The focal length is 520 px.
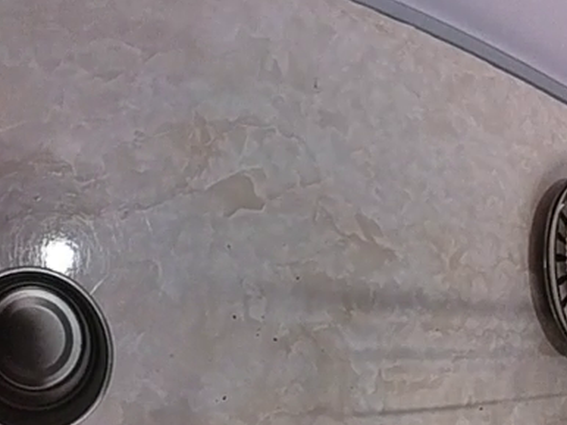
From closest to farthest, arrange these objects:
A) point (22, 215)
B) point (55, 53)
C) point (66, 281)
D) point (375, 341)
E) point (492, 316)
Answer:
point (66, 281), point (22, 215), point (55, 53), point (375, 341), point (492, 316)

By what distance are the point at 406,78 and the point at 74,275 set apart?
0.320 m

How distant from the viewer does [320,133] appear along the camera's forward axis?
39.6cm

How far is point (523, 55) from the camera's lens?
1.800 feet

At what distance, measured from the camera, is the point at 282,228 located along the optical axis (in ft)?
1.212

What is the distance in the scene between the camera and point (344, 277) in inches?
15.23

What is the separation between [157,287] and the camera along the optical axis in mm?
323

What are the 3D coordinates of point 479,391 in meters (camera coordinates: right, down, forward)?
(0.179, 0.165, 0.434)

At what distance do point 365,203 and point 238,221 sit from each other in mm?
108

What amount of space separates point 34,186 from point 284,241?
0.175 m

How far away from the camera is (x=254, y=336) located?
34.8 cm

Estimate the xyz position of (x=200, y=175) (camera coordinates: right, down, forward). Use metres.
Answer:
(-0.056, -0.025, 0.347)

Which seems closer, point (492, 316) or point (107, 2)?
point (107, 2)

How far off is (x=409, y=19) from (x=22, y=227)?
38.8 cm

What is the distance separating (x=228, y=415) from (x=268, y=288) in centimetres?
9.1

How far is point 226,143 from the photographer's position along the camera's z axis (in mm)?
360

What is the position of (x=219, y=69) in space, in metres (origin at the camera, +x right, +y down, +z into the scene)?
(-0.047, -0.103, 0.365)

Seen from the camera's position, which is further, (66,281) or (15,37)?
(15,37)

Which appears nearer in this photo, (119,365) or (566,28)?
(119,365)

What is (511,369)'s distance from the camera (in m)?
0.458

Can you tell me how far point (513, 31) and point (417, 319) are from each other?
335 millimetres

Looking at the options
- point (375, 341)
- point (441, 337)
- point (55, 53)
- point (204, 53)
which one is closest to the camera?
point (55, 53)

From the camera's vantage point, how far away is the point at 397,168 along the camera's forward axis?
0.426 meters
